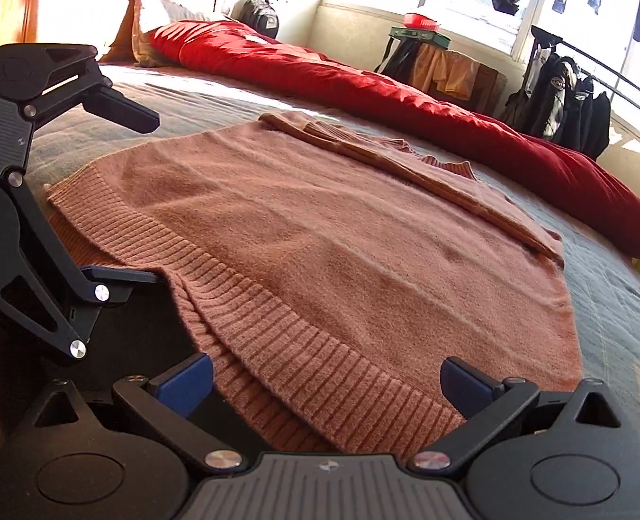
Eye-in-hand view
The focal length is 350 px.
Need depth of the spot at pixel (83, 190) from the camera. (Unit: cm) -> About 24.4 cm.
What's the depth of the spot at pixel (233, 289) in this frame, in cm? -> It's about 20.3 cm away.
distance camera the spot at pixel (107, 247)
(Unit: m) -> It's roughly 0.205 m from the lens.
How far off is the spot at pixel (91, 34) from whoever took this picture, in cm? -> 91.0 cm or so.
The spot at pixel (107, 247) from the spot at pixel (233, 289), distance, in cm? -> Looks like 9.5 cm.
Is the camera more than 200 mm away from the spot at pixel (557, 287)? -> yep
